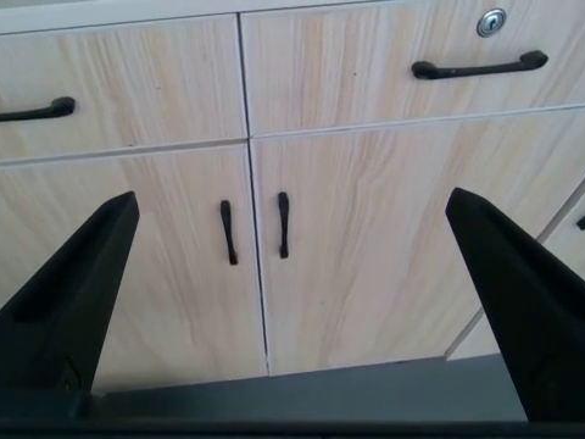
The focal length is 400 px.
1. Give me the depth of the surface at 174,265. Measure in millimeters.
589 mm from the camera.
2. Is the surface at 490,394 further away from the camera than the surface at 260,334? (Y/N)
Y
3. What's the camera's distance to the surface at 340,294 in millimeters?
Approximately 727 mm.
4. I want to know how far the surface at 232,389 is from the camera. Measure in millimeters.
It's about 1026 mm away.
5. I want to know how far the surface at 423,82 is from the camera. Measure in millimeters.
Roughly 432 mm.
